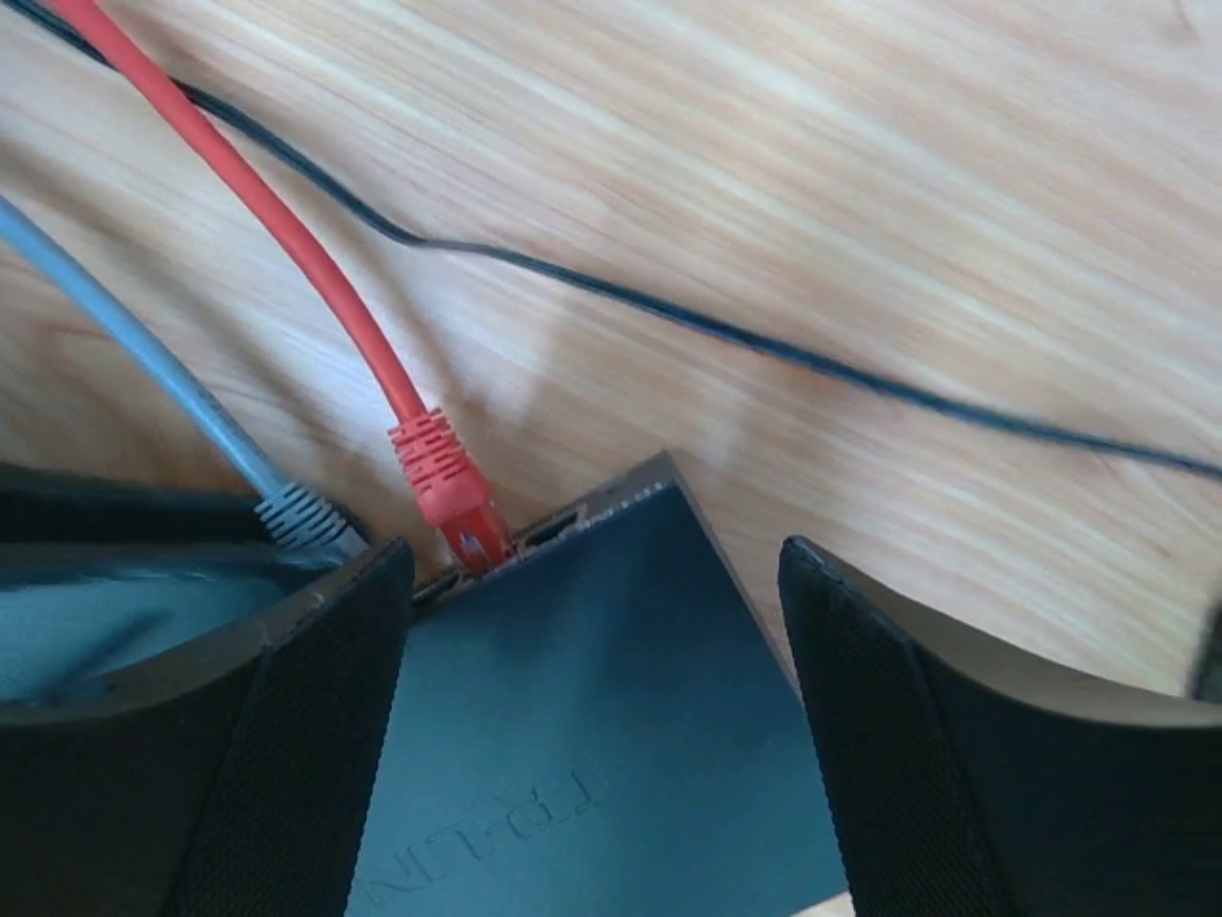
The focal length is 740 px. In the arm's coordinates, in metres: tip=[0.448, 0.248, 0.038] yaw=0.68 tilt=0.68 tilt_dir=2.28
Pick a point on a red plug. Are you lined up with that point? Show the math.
Red plug: at (451, 488)
Spot straight below the gripper: (597, 556)
Offset right in the image ≈ -0.029 m
Offset up in the image ≈ 0.014 m
Image right, in the arm's axes = (cos(yaw), sin(yaw)) = (cos(0.68), sin(0.68)) = (0.778, 0.629)
Image up, in the arm's axes = (-sin(yaw), cos(yaw)) = (-0.629, 0.778)
Move = offset right × image right + offset up × image up = -0.029 × (0.778, 0.629) + 0.014 × (-0.629, 0.778) = (-0.031, -0.007) m
Target = tip + move = (0.448, 0.248) + (-0.031, -0.007) = (0.417, 0.241) m
Distance to move = √((-0.031)² + (-0.007)²) = 0.032 m
Lined up (within 0.02 m)? 0.032 ≥ 0.02, so no
